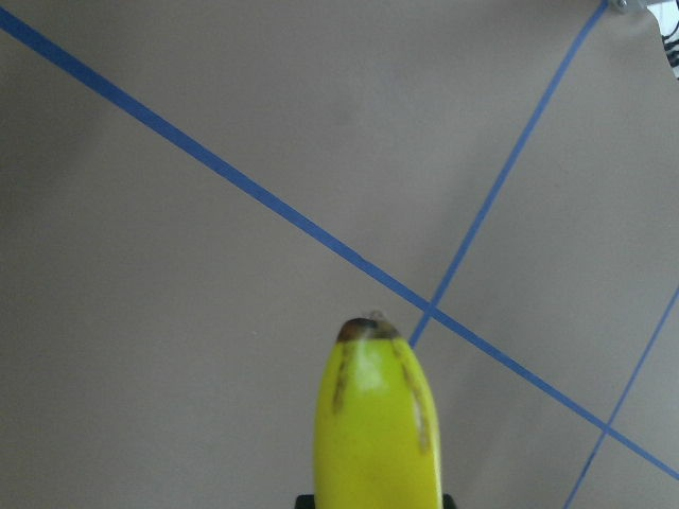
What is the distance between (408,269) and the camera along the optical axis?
0.45 metres

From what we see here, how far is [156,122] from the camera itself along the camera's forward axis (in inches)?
12.81

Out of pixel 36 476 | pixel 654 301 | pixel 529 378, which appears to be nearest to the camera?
pixel 36 476

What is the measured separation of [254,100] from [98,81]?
10.1cm

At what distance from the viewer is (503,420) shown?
56.7 cm

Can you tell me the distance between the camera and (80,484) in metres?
0.35

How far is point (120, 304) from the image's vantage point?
33.9 cm

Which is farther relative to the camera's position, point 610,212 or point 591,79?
point 610,212

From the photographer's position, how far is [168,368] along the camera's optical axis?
36.5cm

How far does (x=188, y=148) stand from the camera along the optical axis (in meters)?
0.34

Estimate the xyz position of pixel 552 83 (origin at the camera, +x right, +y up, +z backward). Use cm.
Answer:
(21.2, 17.3, -49.0)

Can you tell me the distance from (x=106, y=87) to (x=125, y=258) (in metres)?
0.11

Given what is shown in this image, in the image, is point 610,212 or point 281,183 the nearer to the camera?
point 281,183

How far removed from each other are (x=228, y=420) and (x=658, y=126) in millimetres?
585

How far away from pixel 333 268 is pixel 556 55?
0.31 metres

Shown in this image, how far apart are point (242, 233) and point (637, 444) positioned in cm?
69.8

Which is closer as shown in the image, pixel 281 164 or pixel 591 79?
pixel 281 164

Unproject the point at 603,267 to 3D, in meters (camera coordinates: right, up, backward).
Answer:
(0.320, -0.014, -0.597)

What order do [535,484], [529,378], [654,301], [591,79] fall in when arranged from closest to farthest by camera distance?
[591,79] < [529,378] < [535,484] < [654,301]

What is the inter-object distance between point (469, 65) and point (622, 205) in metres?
0.29

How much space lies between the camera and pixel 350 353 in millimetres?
153

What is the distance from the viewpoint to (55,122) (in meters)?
0.30

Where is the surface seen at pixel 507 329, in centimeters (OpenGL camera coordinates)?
(18.3, -7.9, -53.7)
